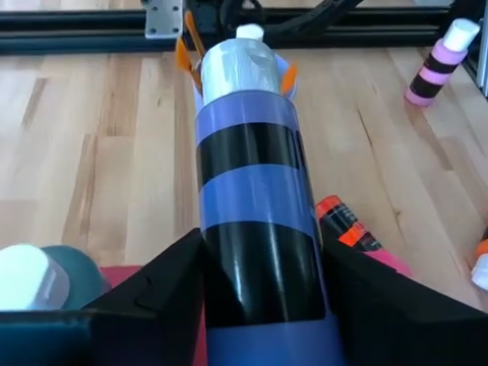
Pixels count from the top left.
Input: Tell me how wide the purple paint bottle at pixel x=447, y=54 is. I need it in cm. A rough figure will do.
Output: Around 3 cm across.
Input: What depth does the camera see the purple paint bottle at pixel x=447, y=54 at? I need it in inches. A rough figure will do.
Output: The depth is 14 in.
